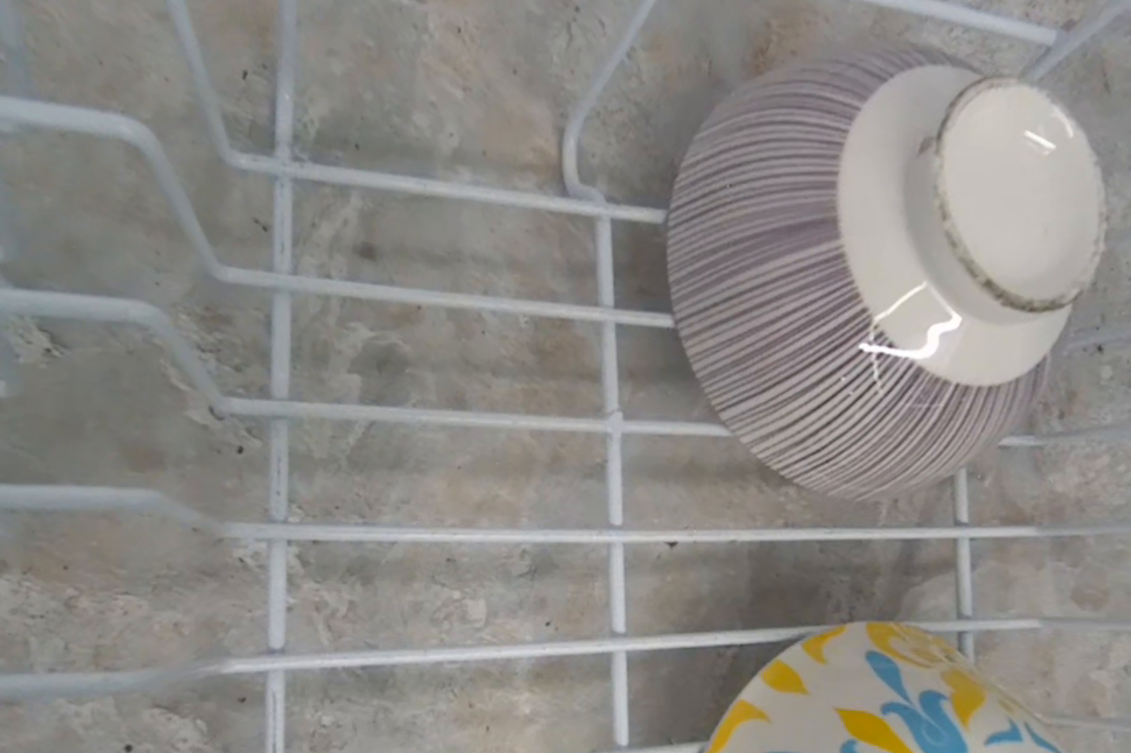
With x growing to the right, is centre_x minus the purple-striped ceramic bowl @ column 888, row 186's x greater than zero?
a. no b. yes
a. no
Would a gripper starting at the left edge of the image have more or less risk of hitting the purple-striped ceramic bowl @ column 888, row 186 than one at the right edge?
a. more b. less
b. less
